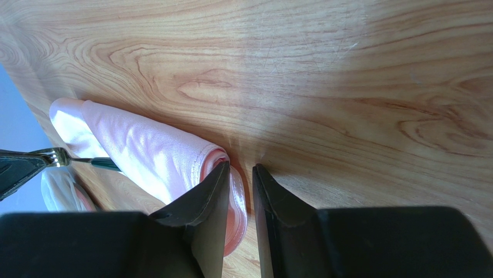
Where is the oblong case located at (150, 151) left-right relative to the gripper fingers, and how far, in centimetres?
left: 7.0 cm

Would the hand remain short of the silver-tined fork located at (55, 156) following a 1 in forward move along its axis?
yes

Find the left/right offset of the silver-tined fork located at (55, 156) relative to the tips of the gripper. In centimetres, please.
left: 22.7 cm

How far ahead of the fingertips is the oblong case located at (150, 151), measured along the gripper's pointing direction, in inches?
1.2 in

